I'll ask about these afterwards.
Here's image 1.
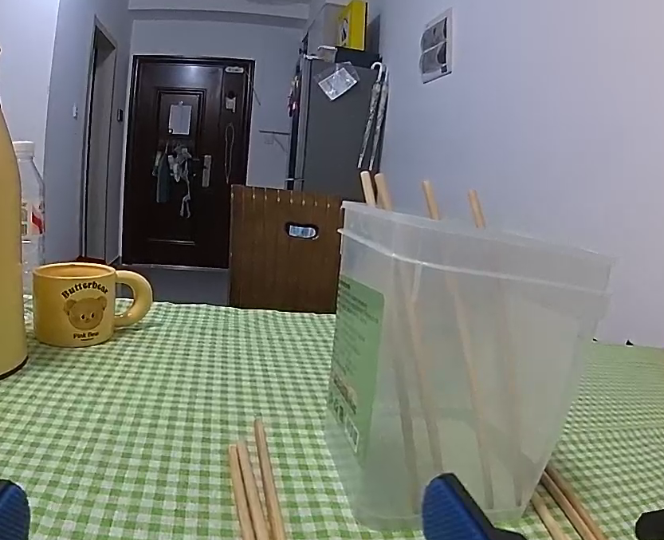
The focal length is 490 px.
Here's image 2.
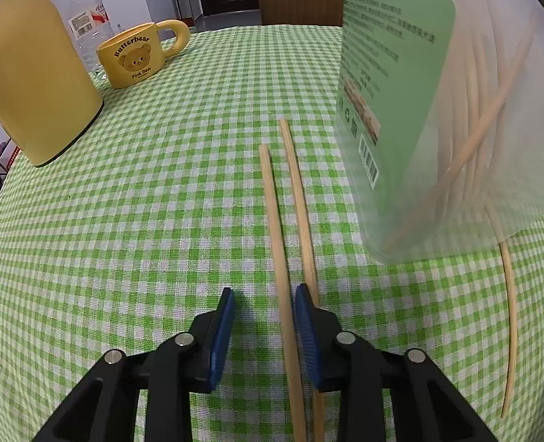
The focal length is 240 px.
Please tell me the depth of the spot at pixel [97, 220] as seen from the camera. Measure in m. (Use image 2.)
Roughly 0.16 m.
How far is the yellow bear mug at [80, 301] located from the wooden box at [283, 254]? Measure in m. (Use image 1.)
0.90 m
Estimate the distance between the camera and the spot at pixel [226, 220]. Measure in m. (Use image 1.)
4.76 m, roughly.
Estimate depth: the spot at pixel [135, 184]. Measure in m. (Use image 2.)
The depth is 0.17 m.
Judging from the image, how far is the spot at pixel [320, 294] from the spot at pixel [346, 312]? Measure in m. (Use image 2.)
My estimate is 0.02 m.
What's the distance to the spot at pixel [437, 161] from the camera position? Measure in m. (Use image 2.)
The camera is 0.07 m from the spot at pixel [437, 161].
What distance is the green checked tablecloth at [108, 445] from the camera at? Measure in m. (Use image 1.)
The green checked tablecloth at [108, 445] sits about 0.30 m away.
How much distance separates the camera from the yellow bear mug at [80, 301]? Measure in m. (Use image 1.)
0.46 m or so.
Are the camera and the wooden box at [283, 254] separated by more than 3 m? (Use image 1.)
no
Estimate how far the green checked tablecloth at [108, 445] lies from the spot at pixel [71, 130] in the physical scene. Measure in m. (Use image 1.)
Around 3.05 m.
